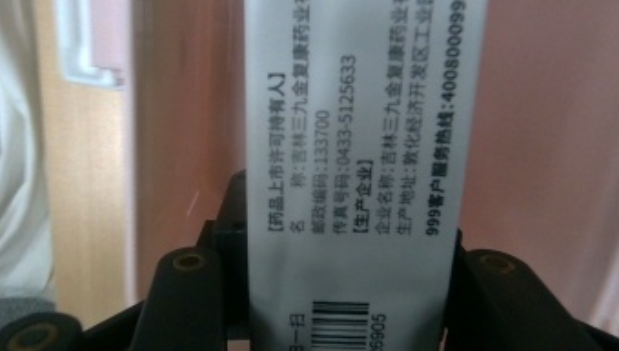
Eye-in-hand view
From where the picture was taken, the surface at (395, 344) is about 7.2 cm away.
From the viewpoint of this photo, the barcode @ (339, 350) is 7.2 cm away.
Comparing how far the surface at (608, 70) and the surface at (341, 175) are from the camera, the nearer is the surface at (341, 175).
The depth of the surface at (610, 120) is 26.1 cm.
The camera is separated from the surface at (581, 42) by 24.2 cm.
